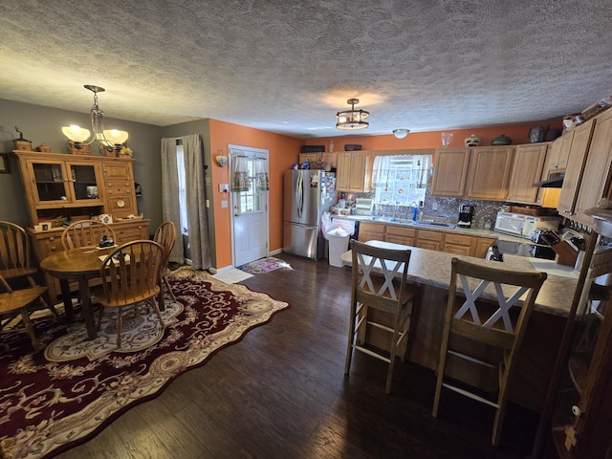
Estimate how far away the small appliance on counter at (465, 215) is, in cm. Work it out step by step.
Endpoints: (468, 203), (464, 227)
Real size ≈ 39.5 cm
Size in pixels = sqrt((468 - 464)^2 + (227 - 203)^2) = 24 px
Focal length ≈ 250 px
Depth = focal length * real size / size in pixels = 250 * 39.5 / 24 = 411.5 cm
